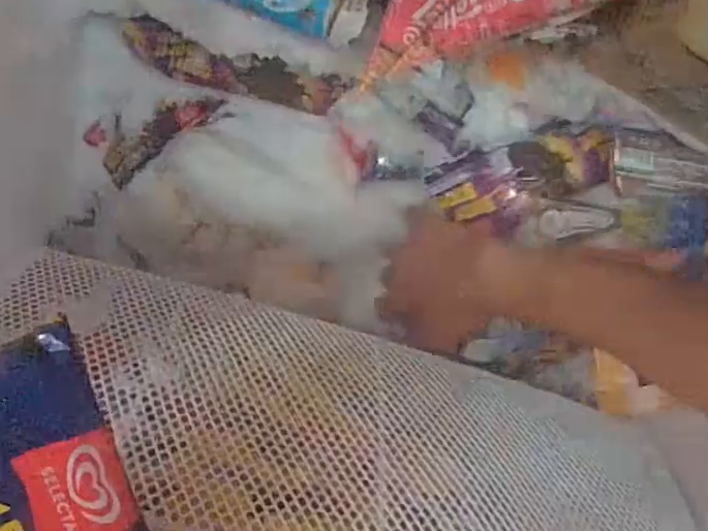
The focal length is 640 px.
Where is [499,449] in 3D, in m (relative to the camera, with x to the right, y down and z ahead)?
(0.092, 0.110, 0.375)

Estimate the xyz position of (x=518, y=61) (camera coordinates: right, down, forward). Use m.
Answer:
(0.125, -0.158, 0.453)

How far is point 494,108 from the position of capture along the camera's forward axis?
18.54 inches

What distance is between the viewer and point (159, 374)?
323mm

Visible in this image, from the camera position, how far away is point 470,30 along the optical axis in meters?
0.330

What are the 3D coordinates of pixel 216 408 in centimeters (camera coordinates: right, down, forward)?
(-7.1, 7.3, 31.6)

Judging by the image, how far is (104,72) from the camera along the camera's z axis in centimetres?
47.2

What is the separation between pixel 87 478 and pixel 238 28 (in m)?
0.302

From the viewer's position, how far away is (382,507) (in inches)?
11.44

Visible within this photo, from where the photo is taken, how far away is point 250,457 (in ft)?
0.957

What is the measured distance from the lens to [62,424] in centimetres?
15.9

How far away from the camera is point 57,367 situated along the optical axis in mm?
164

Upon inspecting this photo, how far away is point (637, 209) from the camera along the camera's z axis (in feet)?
1.689
